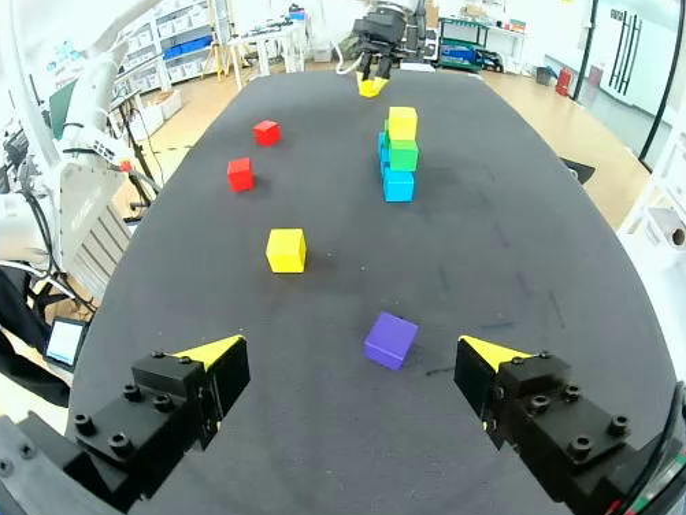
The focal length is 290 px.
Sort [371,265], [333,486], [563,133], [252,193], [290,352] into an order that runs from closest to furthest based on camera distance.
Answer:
[333,486] < [290,352] < [371,265] < [252,193] < [563,133]

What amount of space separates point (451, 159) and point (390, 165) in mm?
131

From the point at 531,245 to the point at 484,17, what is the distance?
14.720ft

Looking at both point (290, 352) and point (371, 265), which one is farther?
point (371, 265)

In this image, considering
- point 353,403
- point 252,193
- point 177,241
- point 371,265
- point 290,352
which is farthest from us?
point 252,193

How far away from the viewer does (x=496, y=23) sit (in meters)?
2.721

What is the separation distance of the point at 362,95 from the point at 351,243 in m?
0.422

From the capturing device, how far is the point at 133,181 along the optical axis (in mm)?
1378

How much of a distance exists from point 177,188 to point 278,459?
388mm

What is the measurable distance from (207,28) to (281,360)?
4591 millimetres

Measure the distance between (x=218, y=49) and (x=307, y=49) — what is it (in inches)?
50.22

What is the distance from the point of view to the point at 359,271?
0.888ft

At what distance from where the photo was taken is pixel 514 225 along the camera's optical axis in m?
0.294

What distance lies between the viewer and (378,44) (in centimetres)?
47.9

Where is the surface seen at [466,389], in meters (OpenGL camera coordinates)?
(0.044, -0.050, -0.092)

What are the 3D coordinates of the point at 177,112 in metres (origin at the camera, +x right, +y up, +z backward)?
(-1.881, 1.559, -2.545)

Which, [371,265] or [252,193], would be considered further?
[252,193]

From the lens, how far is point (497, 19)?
8.774 feet

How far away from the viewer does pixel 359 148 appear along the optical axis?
0.408 m

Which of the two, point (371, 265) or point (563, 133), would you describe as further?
point (563, 133)

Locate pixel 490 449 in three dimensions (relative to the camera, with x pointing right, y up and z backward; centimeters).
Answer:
(10.4, -14.4, -15.7)

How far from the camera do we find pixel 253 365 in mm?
217

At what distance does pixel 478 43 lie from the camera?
289.8cm
